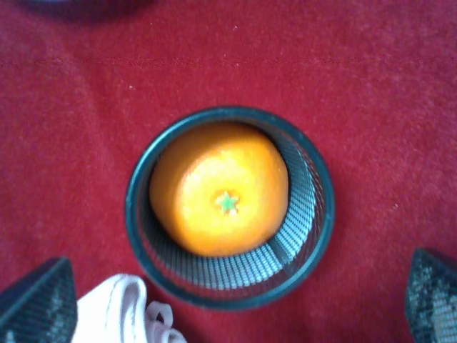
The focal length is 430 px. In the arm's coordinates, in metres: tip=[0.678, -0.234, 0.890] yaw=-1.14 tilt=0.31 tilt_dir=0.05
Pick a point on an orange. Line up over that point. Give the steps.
Orange: at (219, 184)
Where the gripper would land: (214, 217)
Offset right in the image ≈ 0.003 m
Offset up in the image ≈ 0.016 m
Image right, in the arm's axes = (cos(yaw), sin(yaw)) = (cos(-1.14), sin(-1.14)) = (0.418, -0.909)
Image up, in the arm's axes = (-sin(yaw), cos(yaw)) = (0.909, 0.418)
Move = offset right × image right + offset up × image up = 0.003 × (0.418, -0.909) + 0.016 × (0.909, 0.418) = (0.016, 0.004) m
New position = tip + move = (0.678, -0.234) + (0.016, 0.004) = (0.694, -0.230) m
Length of the move = √(0.016² + 0.004²) = 0.016 m
Lined up before moving (within 0.02 m)? 0.016 < 0.02, so yes
